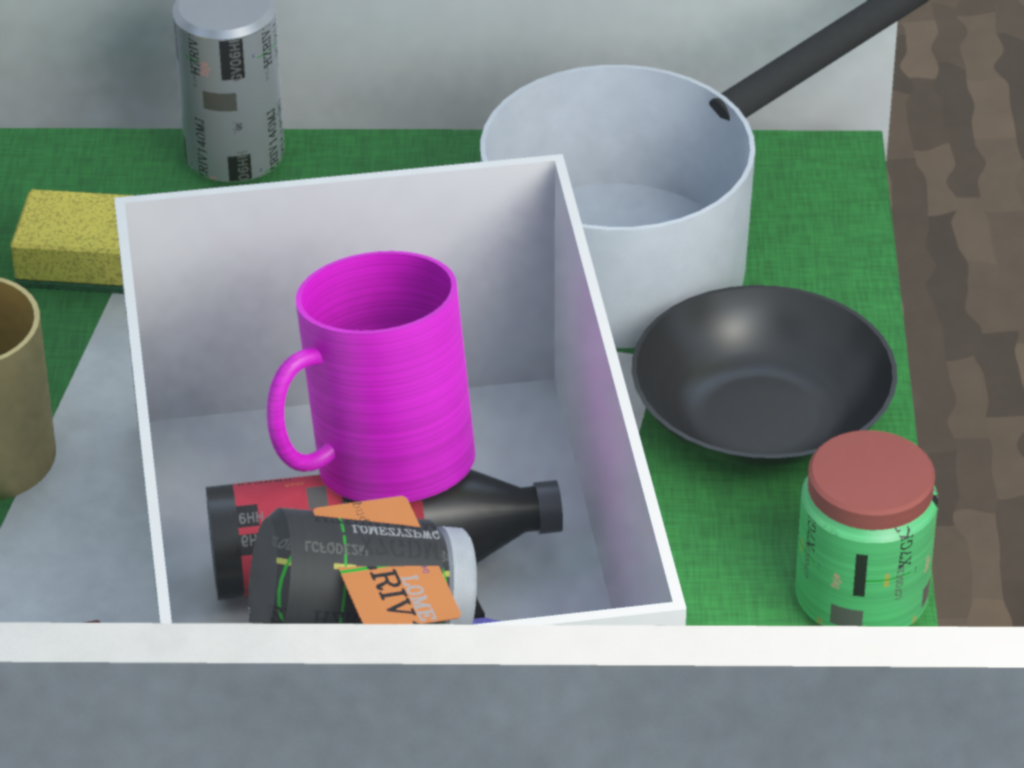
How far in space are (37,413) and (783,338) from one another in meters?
0.457

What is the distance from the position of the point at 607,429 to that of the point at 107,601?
0.309 metres

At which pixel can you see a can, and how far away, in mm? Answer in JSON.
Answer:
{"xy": [229, 87], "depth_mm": 2225}

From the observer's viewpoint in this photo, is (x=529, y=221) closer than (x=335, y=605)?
No

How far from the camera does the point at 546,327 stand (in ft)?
6.881

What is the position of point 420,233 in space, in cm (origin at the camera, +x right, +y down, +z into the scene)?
(-5.4, -8.8, 203.6)

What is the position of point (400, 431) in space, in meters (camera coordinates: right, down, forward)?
(-0.061, 0.026, 1.907)

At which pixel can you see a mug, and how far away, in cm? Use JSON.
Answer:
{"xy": [380, 378], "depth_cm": 188.8}

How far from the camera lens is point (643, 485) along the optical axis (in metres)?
1.805

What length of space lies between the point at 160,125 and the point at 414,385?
0.558m

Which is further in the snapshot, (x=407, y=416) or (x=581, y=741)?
(x=407, y=416)

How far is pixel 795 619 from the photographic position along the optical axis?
1.971 m

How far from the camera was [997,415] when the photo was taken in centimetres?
335.8

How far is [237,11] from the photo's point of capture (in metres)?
2.216

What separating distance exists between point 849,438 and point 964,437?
141.6cm

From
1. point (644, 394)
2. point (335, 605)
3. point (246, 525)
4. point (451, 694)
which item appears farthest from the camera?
point (644, 394)

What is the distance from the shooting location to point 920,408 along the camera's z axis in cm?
336.6

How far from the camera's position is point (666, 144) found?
2242 mm

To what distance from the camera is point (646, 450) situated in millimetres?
2080
